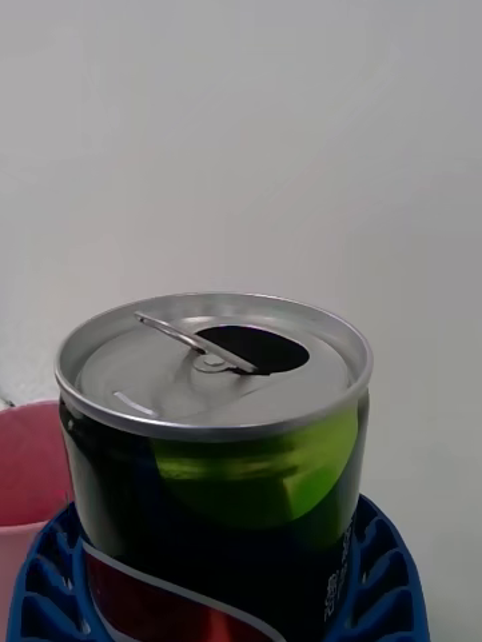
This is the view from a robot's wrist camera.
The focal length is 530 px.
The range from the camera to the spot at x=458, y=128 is 30.2 cm.
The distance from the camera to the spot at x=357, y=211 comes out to 35.6 cm.
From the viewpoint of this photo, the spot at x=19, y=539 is 28.9 cm away.
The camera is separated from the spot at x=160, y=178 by 48.4 cm.
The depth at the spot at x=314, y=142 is 36.7 cm.
